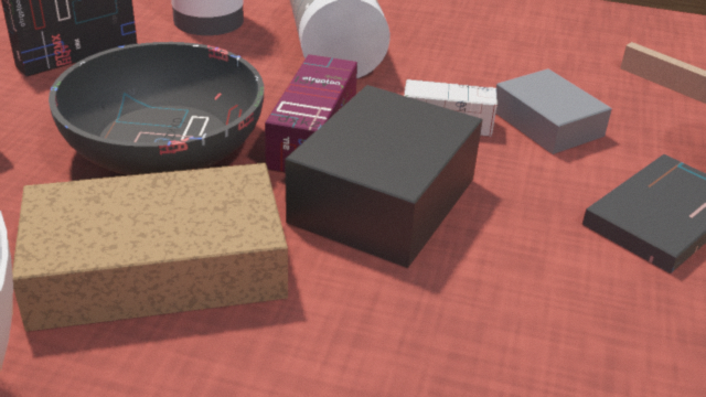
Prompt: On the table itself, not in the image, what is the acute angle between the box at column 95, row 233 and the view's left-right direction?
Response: ~13 degrees

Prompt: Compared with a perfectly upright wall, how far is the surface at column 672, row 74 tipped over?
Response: ~0 degrees

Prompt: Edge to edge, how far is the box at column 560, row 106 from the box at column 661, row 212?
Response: ~4 centimeters

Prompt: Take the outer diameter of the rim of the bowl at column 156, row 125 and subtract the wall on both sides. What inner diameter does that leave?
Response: ~11 centimeters

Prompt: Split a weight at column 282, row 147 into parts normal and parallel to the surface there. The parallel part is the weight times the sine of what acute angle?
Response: ~90 degrees

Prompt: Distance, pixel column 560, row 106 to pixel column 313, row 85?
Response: ~15 centimeters

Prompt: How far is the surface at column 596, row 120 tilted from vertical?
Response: ~1 degree

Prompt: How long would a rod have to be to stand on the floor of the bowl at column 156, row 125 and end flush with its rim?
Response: ~3 centimeters

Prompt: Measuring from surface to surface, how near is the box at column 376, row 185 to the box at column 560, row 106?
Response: ~6 centimeters

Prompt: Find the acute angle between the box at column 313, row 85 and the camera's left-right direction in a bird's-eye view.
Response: ~76 degrees

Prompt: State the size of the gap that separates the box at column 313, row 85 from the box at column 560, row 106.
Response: ~9 centimeters

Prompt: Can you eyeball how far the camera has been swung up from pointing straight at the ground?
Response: ~53 degrees

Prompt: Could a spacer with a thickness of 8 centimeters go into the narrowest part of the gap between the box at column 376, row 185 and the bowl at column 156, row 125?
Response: No

